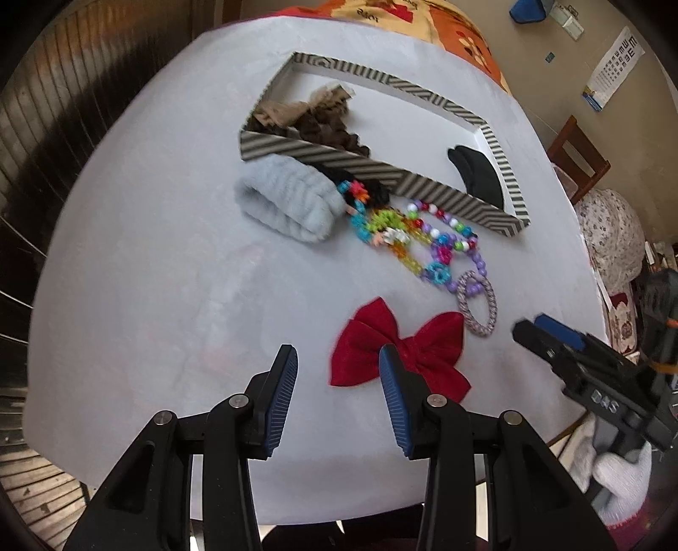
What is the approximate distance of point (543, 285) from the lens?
0.279 metres

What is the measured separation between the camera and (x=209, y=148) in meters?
0.209

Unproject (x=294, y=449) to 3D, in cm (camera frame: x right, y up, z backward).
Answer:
(-3.0, -11.3, -15.0)

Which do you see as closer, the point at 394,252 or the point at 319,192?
the point at 319,192

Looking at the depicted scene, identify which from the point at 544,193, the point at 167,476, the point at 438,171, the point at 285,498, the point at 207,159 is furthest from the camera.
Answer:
the point at 544,193

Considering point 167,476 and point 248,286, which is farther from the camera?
point 248,286

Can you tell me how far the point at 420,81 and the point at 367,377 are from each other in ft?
1.643

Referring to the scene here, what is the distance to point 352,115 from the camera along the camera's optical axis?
27.6 cm

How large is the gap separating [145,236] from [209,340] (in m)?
0.103

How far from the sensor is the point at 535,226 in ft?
1.054

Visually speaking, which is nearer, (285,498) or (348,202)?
(285,498)

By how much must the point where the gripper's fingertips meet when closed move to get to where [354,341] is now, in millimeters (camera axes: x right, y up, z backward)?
(11, -4, -43)

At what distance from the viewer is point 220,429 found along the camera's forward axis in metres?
0.061

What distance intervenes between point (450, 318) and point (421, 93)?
1.153 feet

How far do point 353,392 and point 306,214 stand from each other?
0.430ft

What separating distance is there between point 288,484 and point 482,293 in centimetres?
24.3

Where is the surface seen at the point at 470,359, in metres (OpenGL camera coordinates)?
(0.120, -0.068, -0.209)

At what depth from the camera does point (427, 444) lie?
0.203ft

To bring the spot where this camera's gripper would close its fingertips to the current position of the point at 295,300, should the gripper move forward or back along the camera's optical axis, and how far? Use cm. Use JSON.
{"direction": "forward", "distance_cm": 5.5}

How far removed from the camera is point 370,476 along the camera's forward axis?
0.508ft

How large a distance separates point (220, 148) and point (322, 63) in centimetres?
22.1

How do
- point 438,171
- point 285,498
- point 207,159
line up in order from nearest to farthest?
point 285,498, point 207,159, point 438,171

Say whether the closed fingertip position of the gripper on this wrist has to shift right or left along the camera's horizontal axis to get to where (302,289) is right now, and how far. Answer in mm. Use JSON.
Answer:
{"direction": "left", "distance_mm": 26}

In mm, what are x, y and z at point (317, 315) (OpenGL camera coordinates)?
(-16, -22, -186)

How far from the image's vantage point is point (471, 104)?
0.395 meters

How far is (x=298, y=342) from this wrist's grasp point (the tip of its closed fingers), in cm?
5.4

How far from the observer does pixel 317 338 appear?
0.181 m
